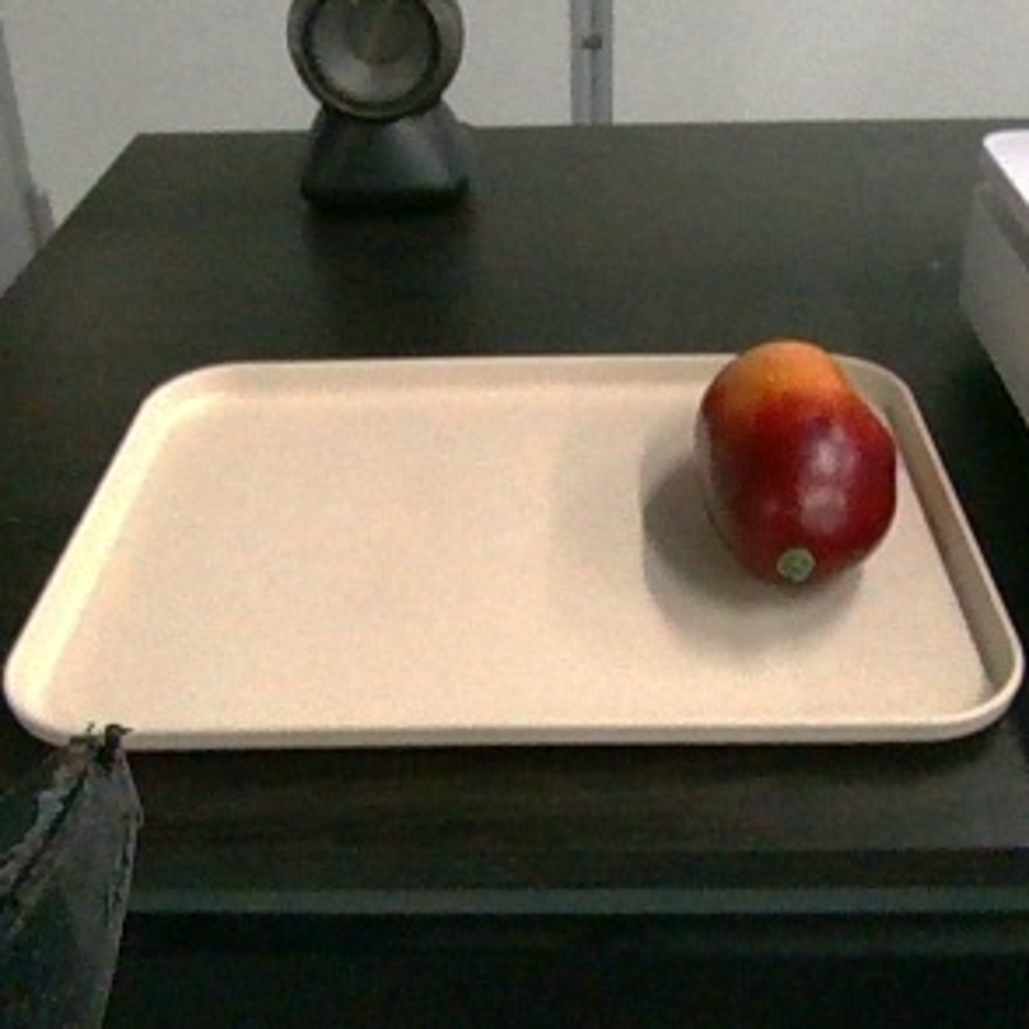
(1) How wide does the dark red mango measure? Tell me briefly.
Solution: roughly 0.061 m
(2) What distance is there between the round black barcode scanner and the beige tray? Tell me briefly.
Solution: roughly 0.355 m
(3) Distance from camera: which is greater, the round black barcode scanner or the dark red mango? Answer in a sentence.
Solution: The round black barcode scanner is deeper.
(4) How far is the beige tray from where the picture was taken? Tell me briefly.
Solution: Roughly 0.473 m from the viewpoint.
